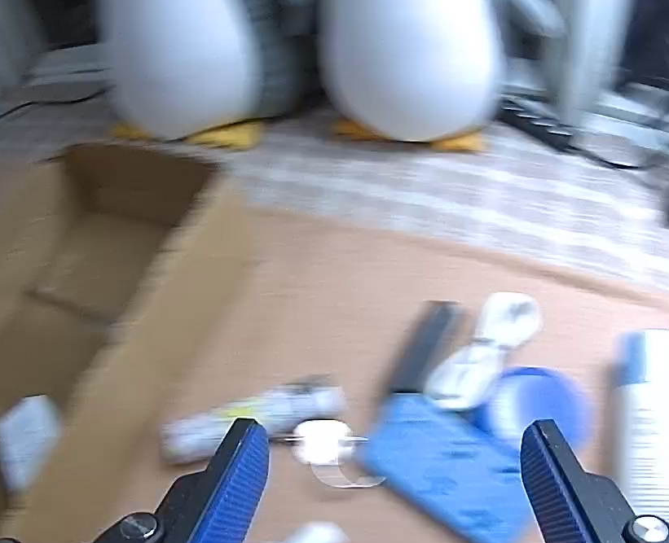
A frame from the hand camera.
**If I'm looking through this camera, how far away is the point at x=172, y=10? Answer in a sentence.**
The point at x=172, y=10 is at a depth of 305 mm.

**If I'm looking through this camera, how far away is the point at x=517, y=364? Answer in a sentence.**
The point at x=517, y=364 is at a depth of 232 mm.

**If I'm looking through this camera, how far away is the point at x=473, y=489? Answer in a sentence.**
The point at x=473, y=489 is at a depth of 188 mm.

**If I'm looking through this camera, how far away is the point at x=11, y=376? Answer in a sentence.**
The point at x=11, y=376 is at a depth of 267 mm.

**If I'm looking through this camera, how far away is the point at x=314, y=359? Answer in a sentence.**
The point at x=314, y=359 is at a depth of 251 mm.

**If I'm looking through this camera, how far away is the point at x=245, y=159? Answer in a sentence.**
The point at x=245, y=159 is at a depth of 368 mm.

